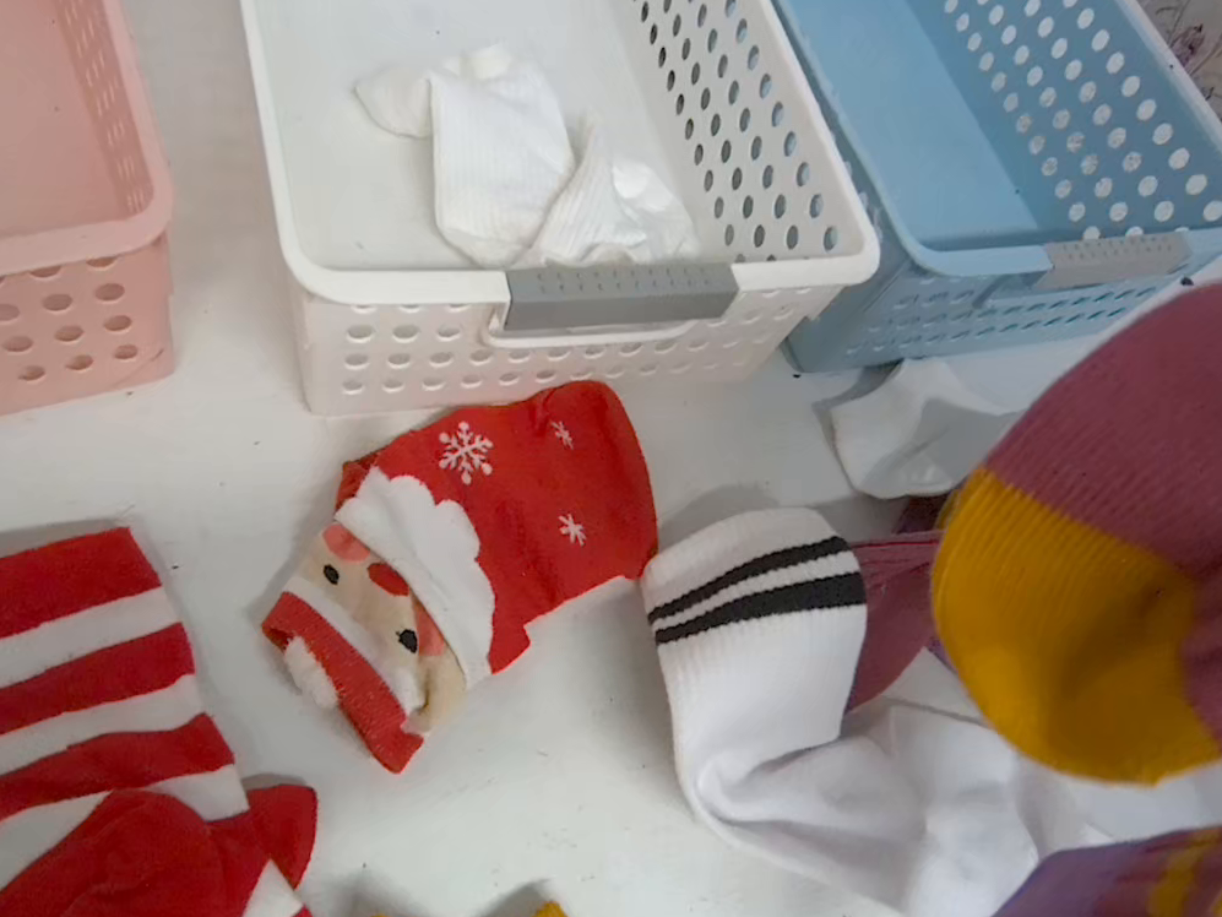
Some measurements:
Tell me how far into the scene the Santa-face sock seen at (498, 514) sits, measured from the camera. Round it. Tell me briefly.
The camera sees the Santa-face sock seen at (498, 514) at a depth of 30 centimeters.
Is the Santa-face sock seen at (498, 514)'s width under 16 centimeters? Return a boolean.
true
